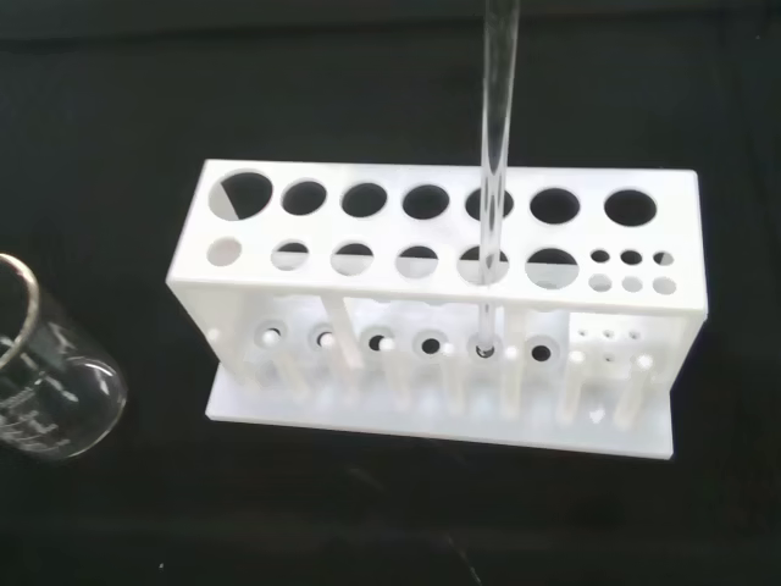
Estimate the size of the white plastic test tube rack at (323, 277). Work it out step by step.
Actual span ≈ 22.6 cm
Edge pixels: (181, 303), (706, 314)
Span in the image = sqrt((706 - 181)^2 + (314 - 303)^2) = 525 px
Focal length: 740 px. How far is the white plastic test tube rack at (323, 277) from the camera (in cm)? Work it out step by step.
Distance from the camera = focal length * actual span / span in the image = 740 * 22.6 / 525 = 31.9 cm
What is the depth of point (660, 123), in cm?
45.9
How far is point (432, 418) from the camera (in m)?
0.369
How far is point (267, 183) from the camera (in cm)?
36.1
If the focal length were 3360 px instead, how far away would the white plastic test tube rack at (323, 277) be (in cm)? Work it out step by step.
Distance from the camera = focal length * actual span / span in the image = 3360 * 22.6 / 525 = 144.6 cm
